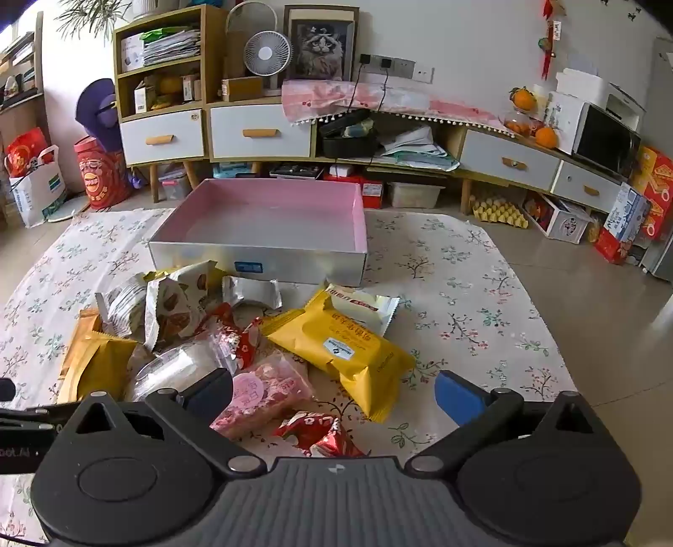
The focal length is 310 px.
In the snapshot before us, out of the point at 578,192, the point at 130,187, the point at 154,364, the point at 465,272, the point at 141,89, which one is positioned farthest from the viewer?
the point at 130,187

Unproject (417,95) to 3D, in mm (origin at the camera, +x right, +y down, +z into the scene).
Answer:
(289, -732, 932)

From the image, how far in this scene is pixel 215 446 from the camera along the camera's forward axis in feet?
0.198

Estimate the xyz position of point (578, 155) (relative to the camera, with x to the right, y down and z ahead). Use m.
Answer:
(1.006, -0.593, 0.912)

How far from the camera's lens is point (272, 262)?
0.324m

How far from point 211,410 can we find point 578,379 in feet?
3.130

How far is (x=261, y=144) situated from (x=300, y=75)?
1.204 ft

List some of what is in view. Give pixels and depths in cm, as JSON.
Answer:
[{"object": "red wrapped sweet", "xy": [320, 434], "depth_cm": 19.4}, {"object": "fan", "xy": [267, 53], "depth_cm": 84.4}, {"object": "yellow packet", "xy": [349, 349], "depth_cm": 23.3}, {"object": "pink packet", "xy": [265, 396], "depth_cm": 21.0}]

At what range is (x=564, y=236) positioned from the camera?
1.188 meters

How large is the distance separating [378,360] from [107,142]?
1.389 metres

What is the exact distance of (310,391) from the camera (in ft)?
0.744

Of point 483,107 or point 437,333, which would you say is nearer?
point 437,333

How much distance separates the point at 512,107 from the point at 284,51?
0.992 meters

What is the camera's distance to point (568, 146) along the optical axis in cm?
92.1

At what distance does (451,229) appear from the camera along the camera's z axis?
0.475m

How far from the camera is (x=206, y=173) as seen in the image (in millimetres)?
1132

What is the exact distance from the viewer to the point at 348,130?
3.091 ft

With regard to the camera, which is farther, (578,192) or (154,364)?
(578,192)
